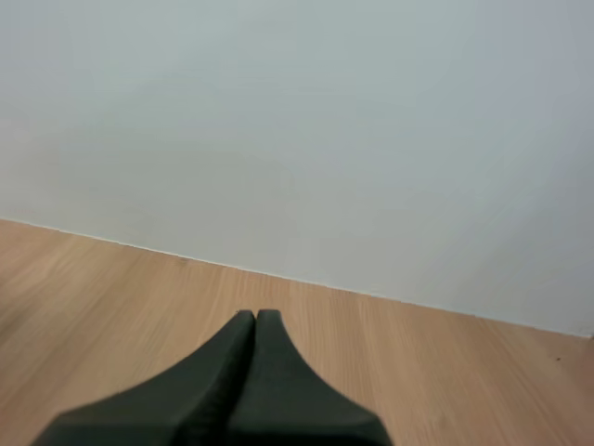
Q1. what is distance of pixel (375, 338) to the camera
Roughly is fine.
A1. 375 millimeters

Q2. Let me know the depth of pixel (261, 189). Roughly is fine.
A2. 391 millimeters

Q3. What's the distance from my viewpoint to pixel (174, 244)? Roughly is fine.
A3. 425 millimeters

Q4. Depth estimate for pixel (456, 223), please. Roughly is fine.
A4. 401 millimeters

Q5. If I'm looking through this camera, how far away is pixel (408, 258)? Roughly is fine.
A5. 422 millimeters

Q6. Which one is deeper in the image, pixel (388, 143) or pixel (460, 268)?
A6. pixel (460, 268)

Q7. how far between pixel (261, 189) and pixel (456, 223)
Roughly is fine.
A7. 220 millimeters

Q8. Straight-line distance, pixel (174, 244) to pixel (388, 143)? Roughly is fine.
A8. 267 millimeters

